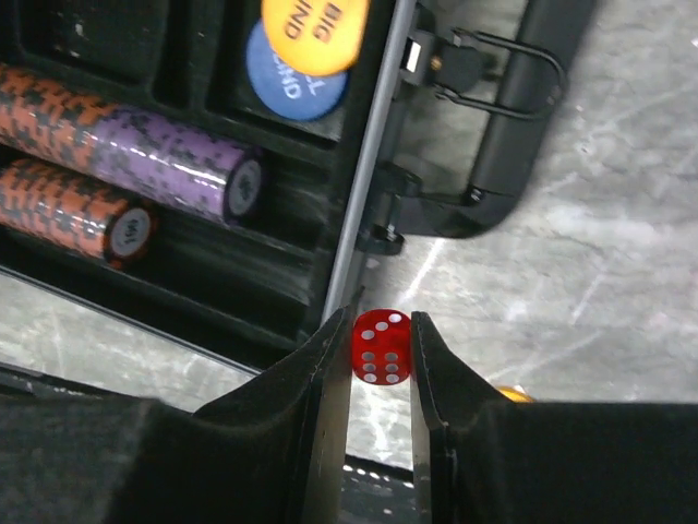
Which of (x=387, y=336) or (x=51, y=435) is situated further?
(x=387, y=336)

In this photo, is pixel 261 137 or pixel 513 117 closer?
pixel 513 117

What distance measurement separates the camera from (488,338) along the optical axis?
0.244 meters

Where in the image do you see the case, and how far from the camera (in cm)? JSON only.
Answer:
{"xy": [290, 286], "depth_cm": 25.6}

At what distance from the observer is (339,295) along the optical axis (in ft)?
0.675

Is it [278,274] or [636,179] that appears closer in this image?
[636,179]

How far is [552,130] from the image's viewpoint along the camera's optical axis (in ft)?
0.650

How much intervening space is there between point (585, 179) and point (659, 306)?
0.071 m

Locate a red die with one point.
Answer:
(382, 352)

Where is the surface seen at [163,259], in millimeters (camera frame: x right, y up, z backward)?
(-103, 2, -276)

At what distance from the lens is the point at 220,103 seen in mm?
233

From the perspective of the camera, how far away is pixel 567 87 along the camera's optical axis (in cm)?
19.1

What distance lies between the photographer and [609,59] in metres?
0.182

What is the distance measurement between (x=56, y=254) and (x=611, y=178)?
28.7 cm

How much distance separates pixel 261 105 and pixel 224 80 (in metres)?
0.021

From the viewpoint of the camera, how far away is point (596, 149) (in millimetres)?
195

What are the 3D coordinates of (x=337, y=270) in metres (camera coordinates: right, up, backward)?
(-0.004, -0.003, -0.200)

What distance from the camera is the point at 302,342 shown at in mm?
232

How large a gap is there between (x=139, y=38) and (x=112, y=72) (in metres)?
0.022
